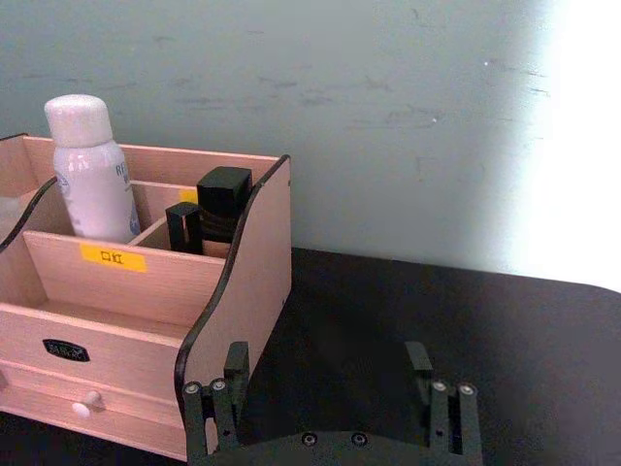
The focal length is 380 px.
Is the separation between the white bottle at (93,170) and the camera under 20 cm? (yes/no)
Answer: No.
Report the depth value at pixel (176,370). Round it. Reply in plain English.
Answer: Seen from the camera, pixel (176,370) lies at a depth of 19 cm.
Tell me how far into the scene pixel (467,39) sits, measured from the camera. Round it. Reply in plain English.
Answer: Along the camera's viewing axis, pixel (467,39) is 33 cm out.
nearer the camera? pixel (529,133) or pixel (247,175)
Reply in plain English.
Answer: Of pixel (529,133) and pixel (247,175), the camera is closer to pixel (247,175).
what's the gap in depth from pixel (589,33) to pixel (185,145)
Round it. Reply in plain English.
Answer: Behind pixel (589,33), at a greater camera distance, sits pixel (185,145), by 13 cm.
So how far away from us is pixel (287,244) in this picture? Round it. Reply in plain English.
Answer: The camera depth at pixel (287,244) is 35 cm.
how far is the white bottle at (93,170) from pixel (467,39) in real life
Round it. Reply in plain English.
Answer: The 3D distance between pixel (467,39) and the white bottle at (93,170) comes to 32 cm.
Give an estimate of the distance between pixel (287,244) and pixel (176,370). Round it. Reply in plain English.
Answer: Between pixel (287,244) and pixel (176,370), the distance is 18 cm.
